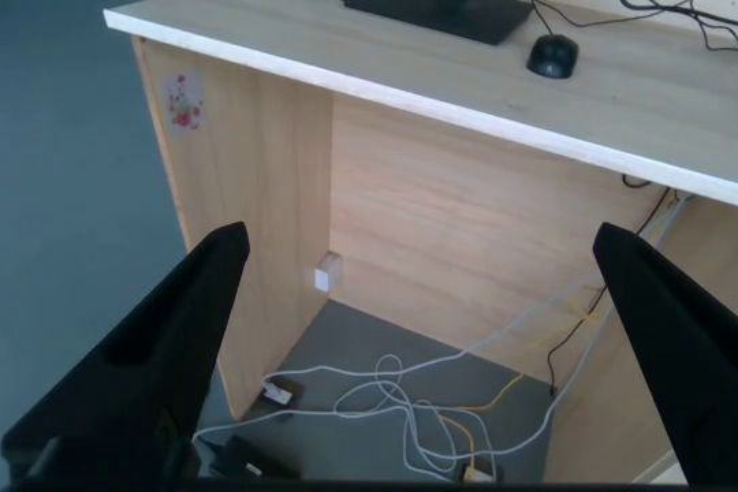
How about the black mouse, does it exceed 0.8 inches across?
(A) No
(B) Yes
Answer: (B)
